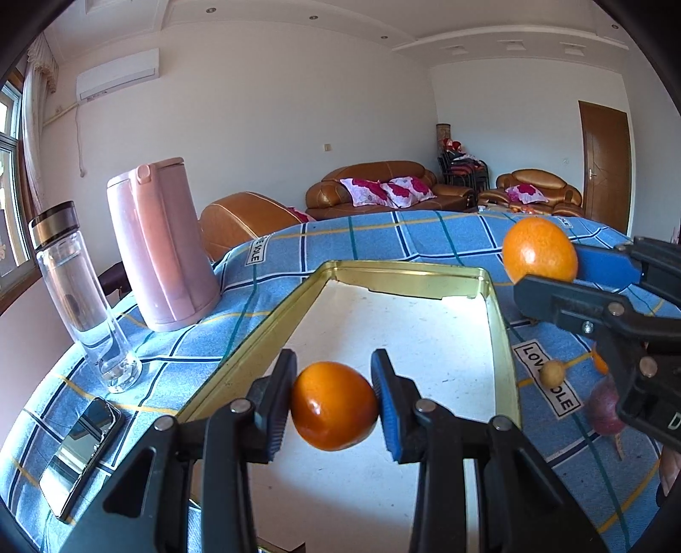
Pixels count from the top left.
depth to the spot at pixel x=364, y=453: 6 in
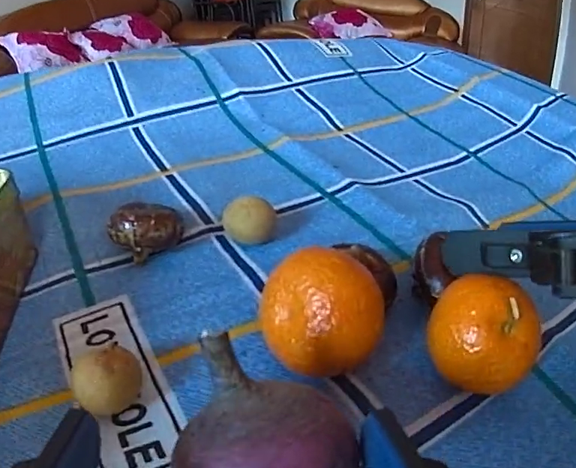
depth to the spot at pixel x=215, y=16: 144 in
